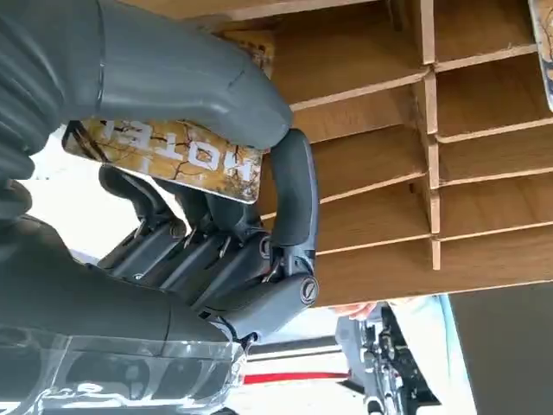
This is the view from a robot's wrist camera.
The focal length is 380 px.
| closer to camera (pixel (x=369, y=281) vs pixel (x=454, y=202)) | pixel (x=454, y=202) |
| pixel (x=466, y=341) camera distance (cm) | 24.5 |
| pixel (x=460, y=17) vs pixel (x=474, y=356) nearer camera | pixel (x=460, y=17) |
| pixel (x=465, y=391) camera range (cm) | 76.1 |
